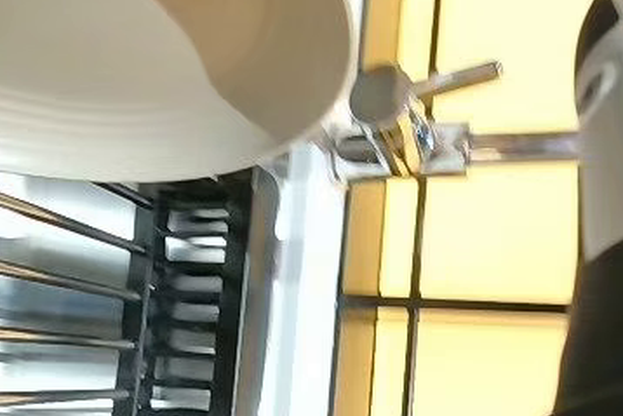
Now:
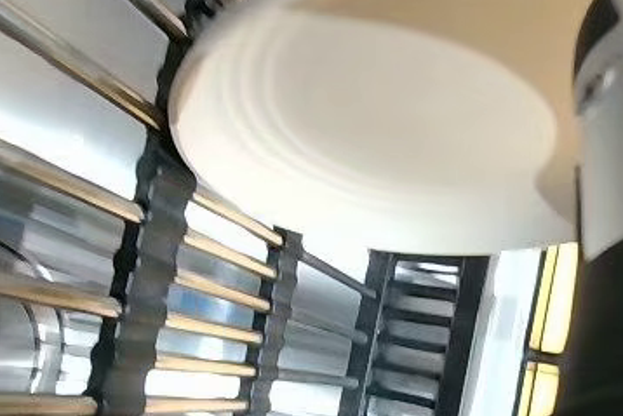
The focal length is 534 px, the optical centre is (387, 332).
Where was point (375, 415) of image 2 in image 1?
[155, 377]
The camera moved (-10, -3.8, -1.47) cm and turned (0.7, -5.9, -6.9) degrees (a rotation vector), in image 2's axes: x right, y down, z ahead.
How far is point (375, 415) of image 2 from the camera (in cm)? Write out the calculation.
Same point in image 1: (155, 377)
Lens distortion: small
Corrected for the turn = (155, 377) rotated by (-0.7, 5.9, 6.9) degrees = (214, 358)
Disparity in x = 214 − 375 = -161 px
Pixels from centre = 214 − 387 = -173 px
Depth = (focal length × move right − pixels from centre × move ahead) ÷ disparity = (534 × (-10) − (-173) × (-1.47)) ÷ (-161) = (-5340 − 254.31) ÷ (-161) = -5594.31 ÷ (-161) = 34.7 cm
